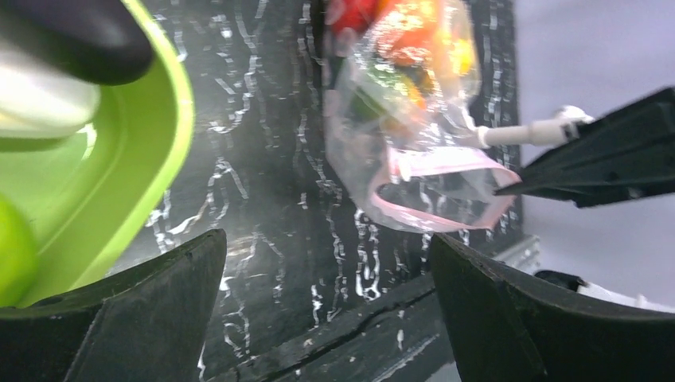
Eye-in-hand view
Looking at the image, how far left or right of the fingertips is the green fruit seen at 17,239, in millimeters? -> It's 139 mm to the left.
